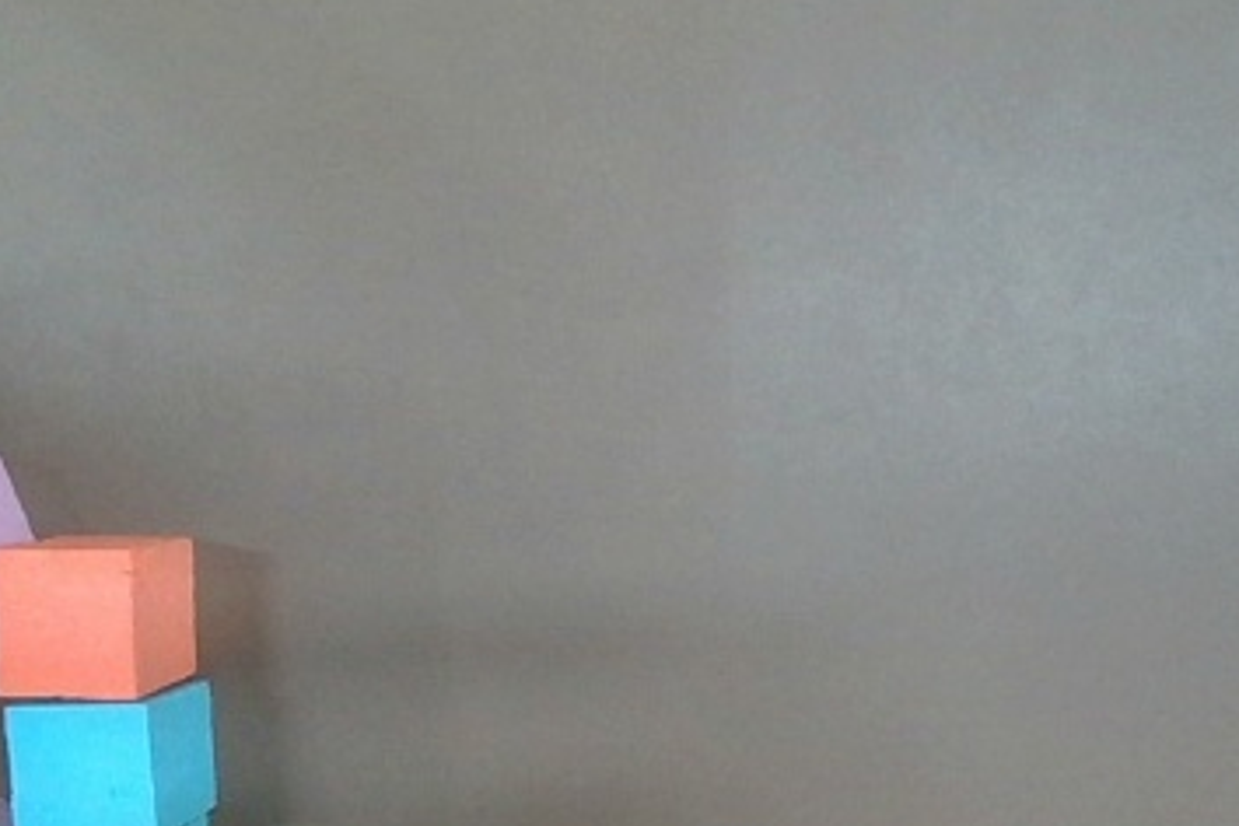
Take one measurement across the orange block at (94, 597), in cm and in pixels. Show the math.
Real size ≈ 6.6 cm
Edge pixels: (94, 537), (94, 698)
Apparent size = 698 - 537 = 161 px
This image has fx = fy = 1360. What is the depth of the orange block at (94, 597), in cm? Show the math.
Distance from the camera = focal length × real size / apparent size = 1360 × 6.6 / 161 = 55.8 cm
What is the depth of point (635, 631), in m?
0.608
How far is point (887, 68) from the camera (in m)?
0.577
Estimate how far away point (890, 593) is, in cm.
60.4
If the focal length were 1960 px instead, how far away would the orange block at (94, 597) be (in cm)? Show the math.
Distance from the camera = focal length × real size / apparent size = 1960 × 6.6 / 161 = 80.3 cm
